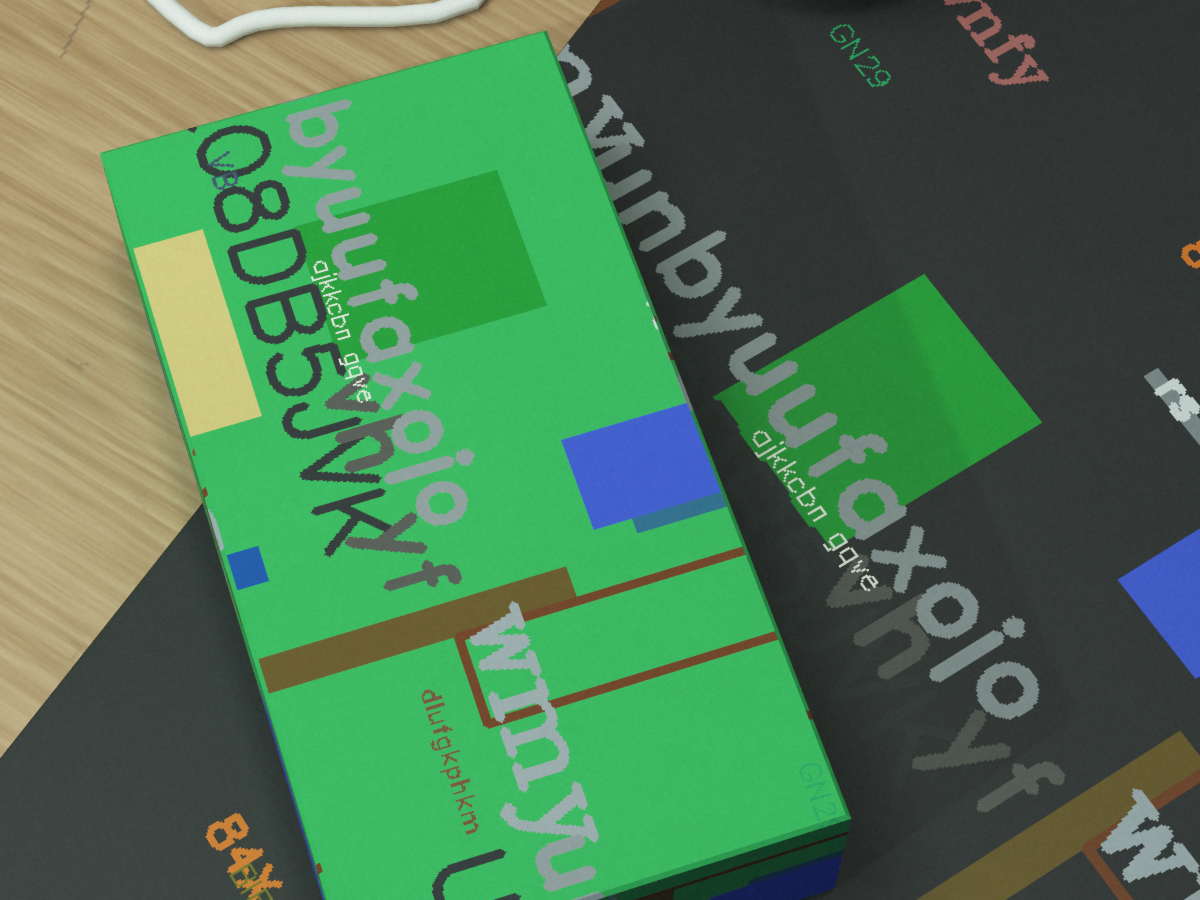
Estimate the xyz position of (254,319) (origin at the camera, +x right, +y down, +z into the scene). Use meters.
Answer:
(-0.064, -0.024, 0.565)

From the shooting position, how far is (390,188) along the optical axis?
0.578 metres

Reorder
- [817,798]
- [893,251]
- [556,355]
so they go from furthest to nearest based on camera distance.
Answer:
[893,251], [556,355], [817,798]

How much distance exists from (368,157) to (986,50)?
14.2 centimetres

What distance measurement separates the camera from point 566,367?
561mm

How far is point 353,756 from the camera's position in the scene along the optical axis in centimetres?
52.8

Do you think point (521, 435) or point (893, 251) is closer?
point (521, 435)

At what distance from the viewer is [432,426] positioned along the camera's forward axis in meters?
0.556

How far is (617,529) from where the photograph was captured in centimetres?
54.7

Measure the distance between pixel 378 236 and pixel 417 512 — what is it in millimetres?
58

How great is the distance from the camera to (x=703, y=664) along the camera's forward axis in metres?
0.536

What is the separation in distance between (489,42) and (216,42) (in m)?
0.057

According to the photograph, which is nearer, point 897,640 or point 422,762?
point 422,762

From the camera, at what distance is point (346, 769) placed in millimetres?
527

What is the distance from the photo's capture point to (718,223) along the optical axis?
24.49 inches

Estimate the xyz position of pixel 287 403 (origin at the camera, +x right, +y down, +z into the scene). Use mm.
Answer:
(-57, -9, 558)

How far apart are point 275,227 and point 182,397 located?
0.128 feet

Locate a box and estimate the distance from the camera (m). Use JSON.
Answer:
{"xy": [470, 501], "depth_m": 0.549}
